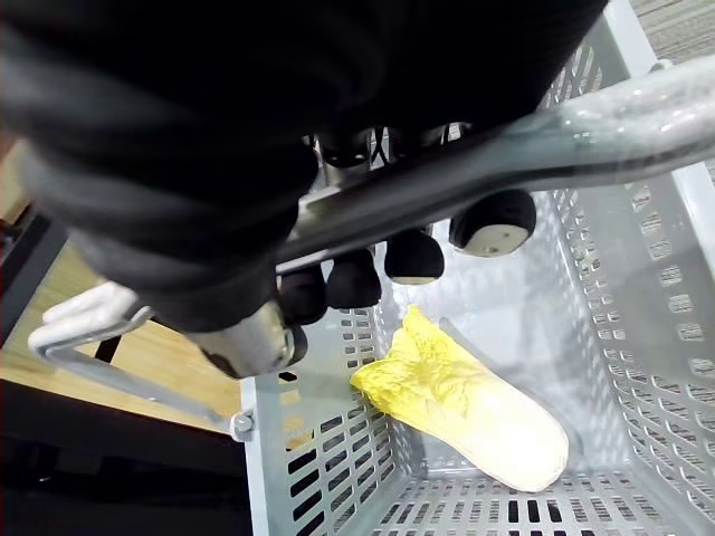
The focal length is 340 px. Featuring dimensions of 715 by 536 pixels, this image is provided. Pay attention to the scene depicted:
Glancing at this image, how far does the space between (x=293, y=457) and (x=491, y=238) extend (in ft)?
0.704

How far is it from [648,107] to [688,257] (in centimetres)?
13.1

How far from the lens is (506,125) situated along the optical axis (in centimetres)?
7.3

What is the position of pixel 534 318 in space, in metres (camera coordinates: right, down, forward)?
(0.180, 0.037, 0.327)

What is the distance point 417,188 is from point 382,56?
0.031 m

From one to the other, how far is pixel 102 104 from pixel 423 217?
0.065 m

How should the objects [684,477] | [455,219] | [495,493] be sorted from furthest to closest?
[495,493], [684,477], [455,219]

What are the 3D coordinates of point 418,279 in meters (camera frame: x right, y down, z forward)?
(0.025, -0.001, 0.121)

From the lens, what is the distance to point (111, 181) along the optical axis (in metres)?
0.048

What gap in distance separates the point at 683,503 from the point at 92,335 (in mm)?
329

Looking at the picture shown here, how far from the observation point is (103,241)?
0.056 metres

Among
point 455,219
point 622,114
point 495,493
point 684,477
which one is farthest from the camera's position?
point 495,493

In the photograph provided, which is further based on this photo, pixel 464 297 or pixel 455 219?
pixel 464 297

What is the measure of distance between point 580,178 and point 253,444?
0.731 ft

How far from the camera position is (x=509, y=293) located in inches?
13.38

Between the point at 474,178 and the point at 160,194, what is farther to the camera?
the point at 474,178

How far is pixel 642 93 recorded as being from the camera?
2.64 inches

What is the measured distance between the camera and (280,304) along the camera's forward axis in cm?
9.8

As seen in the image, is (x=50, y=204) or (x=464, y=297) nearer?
(x=50, y=204)

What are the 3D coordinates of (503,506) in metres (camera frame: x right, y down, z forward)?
(0.119, 0.173, 0.259)

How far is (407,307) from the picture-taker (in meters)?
0.377

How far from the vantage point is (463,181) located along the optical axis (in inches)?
3.01

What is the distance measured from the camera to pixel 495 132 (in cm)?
7.4
